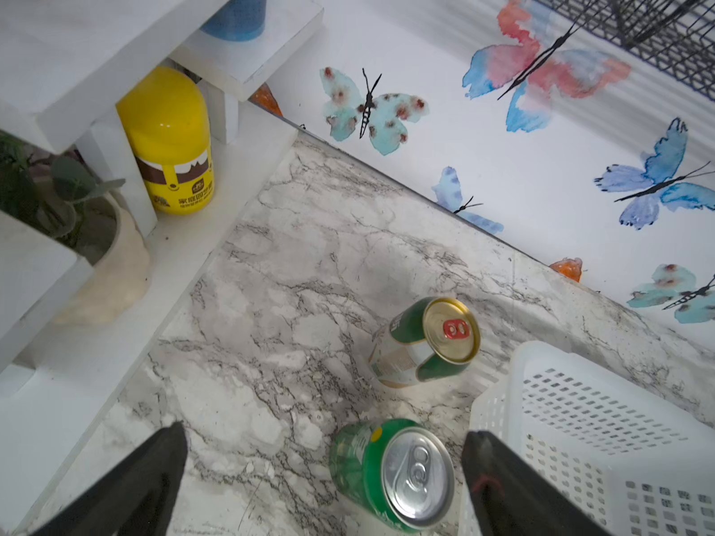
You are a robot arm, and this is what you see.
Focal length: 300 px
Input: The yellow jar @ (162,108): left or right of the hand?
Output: Left.
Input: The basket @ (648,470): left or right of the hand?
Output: Right.
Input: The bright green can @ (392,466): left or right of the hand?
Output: Right.
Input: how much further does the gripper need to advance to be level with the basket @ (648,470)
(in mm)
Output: Roughly 136 millimetres.
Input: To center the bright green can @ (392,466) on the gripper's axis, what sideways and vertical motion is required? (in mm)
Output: Right by 45 millimetres, down by 106 millimetres.
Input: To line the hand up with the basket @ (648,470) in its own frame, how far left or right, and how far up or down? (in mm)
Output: Right by 351 millimetres, down by 236 millimetres.
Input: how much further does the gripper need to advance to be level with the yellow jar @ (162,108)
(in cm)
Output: Roughly 20.8 centimetres.
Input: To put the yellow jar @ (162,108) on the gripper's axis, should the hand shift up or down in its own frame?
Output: Up.
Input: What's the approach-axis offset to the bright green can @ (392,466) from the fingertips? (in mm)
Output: Roughly 60 millimetres.
